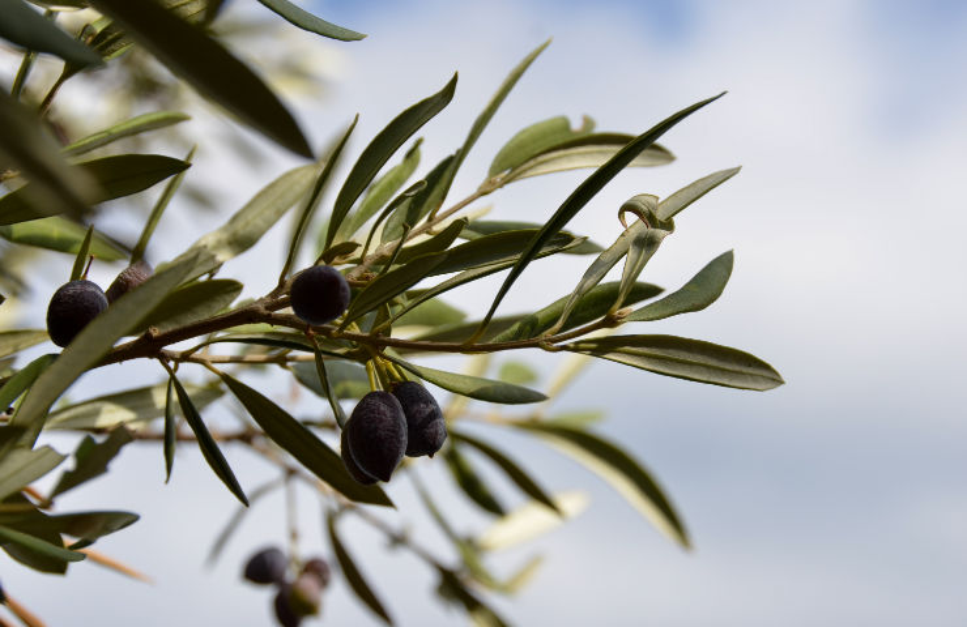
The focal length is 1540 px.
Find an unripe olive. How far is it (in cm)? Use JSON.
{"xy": [376, 434], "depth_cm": 32.5}
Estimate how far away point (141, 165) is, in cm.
34.8
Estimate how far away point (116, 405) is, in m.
0.437
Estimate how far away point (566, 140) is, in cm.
41.3
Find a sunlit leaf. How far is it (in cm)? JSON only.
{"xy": [684, 359], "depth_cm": 35.0}
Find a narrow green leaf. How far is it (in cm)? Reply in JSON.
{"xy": [587, 196], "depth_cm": 32.9}
